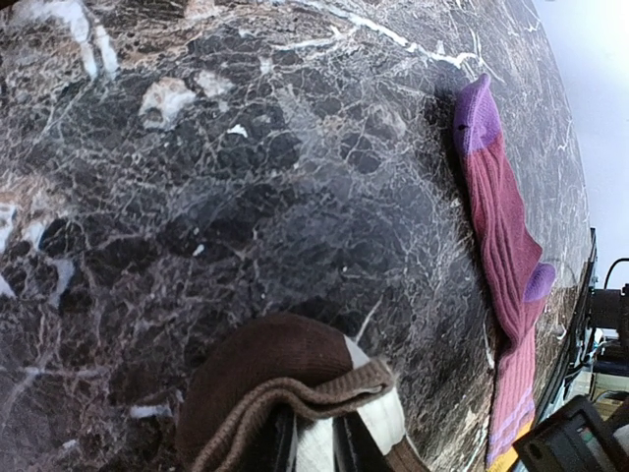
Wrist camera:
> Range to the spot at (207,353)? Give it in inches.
The camera sees the spot at (207,353) at a depth of 3.4 in.
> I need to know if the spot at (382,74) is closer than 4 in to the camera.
No.
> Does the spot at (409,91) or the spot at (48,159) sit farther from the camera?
Out of the spot at (409,91) and the spot at (48,159), the one further from the camera is the spot at (409,91).
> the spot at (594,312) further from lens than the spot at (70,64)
Yes.
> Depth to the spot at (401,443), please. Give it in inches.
In this image, the depth of the spot at (401,443) is roughly 5.0 in.
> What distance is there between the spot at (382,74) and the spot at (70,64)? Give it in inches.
A string stretched from the spot at (382,74) to the spot at (70,64) would measure 4.6 in.
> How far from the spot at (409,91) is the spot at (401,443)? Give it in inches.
As the crow flies, the spot at (401,443) to the spot at (409,91) is 6.2 in.
